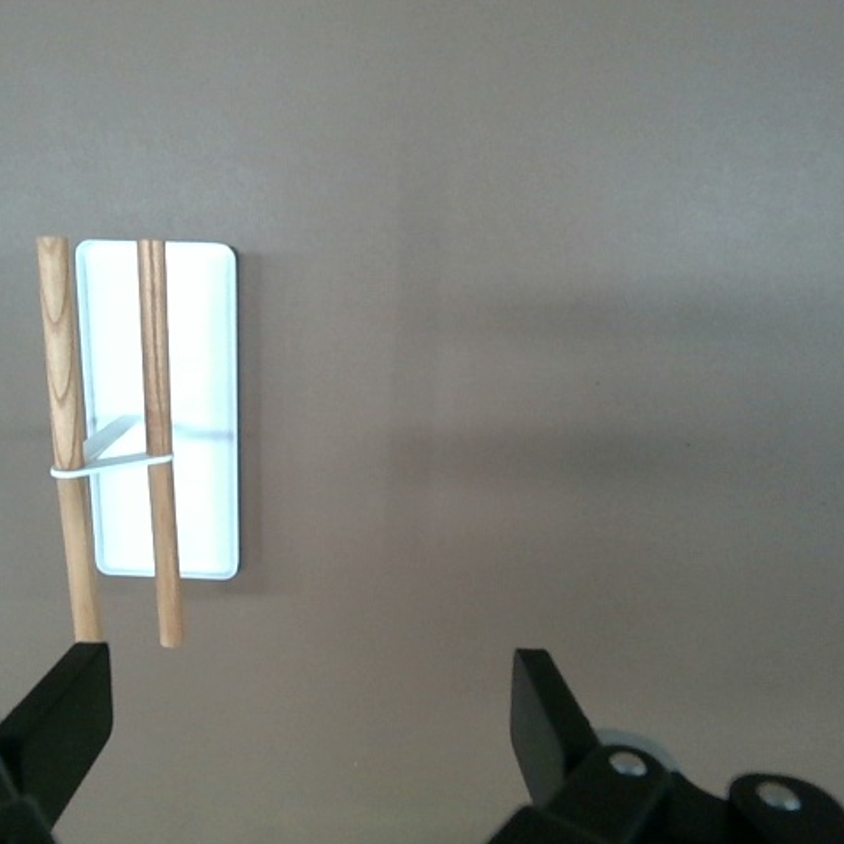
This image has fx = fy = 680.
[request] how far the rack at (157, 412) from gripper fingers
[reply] approximately 0.246 m
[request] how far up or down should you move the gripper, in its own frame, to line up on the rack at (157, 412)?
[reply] up by 0.053 m
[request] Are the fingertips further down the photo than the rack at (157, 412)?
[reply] yes
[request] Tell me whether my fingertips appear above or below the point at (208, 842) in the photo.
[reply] above
